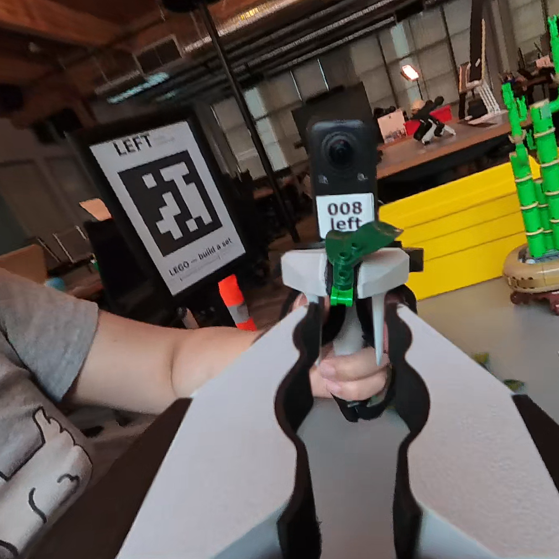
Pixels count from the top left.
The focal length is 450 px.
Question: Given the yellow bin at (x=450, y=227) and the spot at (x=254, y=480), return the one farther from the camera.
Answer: the yellow bin at (x=450, y=227)

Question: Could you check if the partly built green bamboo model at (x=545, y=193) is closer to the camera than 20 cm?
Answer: no

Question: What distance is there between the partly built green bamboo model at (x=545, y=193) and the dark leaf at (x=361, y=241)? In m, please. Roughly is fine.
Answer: 0.32 m

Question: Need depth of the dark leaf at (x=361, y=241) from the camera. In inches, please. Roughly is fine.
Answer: 7 in

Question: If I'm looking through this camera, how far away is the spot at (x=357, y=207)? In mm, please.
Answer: 316 mm

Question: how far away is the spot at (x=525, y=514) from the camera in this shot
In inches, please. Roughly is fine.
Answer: 2 in

